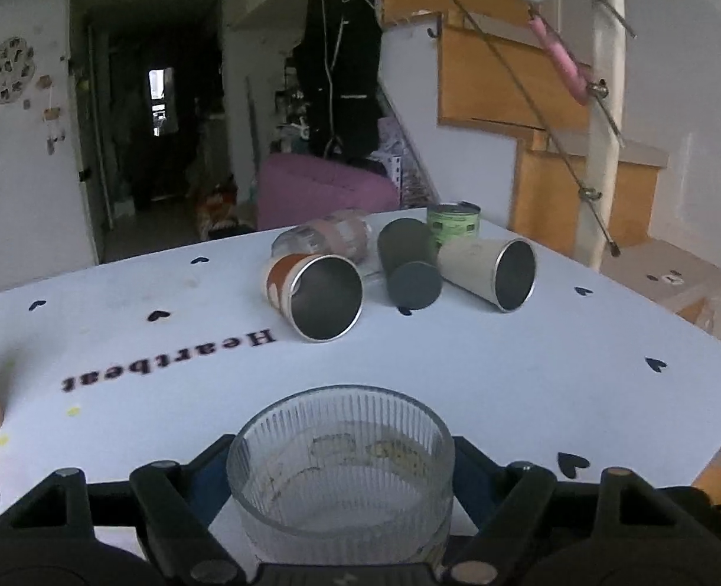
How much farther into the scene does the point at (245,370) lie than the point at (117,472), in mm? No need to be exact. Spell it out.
One hundred fifteen millimetres
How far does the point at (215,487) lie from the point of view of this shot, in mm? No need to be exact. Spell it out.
One hundred twelve millimetres
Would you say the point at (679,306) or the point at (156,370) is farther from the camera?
The point at (679,306)
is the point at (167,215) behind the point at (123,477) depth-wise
Yes
